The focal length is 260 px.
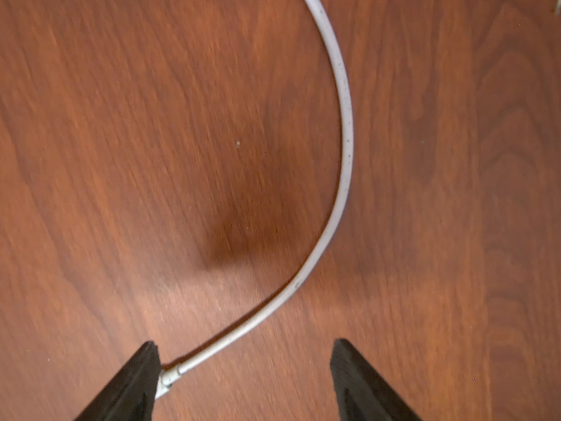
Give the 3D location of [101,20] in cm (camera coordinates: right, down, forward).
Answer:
(-7.3, -7.2, 9.6)

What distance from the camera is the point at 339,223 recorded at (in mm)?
124

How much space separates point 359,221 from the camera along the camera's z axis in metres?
0.124

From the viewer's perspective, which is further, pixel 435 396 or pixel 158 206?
pixel 435 396

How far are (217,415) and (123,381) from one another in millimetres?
95

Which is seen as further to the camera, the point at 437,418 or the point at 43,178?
the point at 437,418

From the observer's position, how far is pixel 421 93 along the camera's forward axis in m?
0.115

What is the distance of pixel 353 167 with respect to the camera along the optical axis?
119mm

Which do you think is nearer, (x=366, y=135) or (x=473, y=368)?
(x=366, y=135)

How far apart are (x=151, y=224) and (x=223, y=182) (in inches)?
1.55

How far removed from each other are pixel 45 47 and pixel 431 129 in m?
0.166

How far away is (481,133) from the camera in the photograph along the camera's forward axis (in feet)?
0.396

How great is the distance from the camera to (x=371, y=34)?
0.354ft

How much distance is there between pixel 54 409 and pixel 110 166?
0.454 feet

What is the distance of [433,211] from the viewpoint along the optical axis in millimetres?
126

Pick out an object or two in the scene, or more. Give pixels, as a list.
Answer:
- charging cable (342,174)

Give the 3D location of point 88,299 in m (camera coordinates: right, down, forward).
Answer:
(-0.099, 0.043, 0.121)

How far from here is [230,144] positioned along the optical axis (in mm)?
112
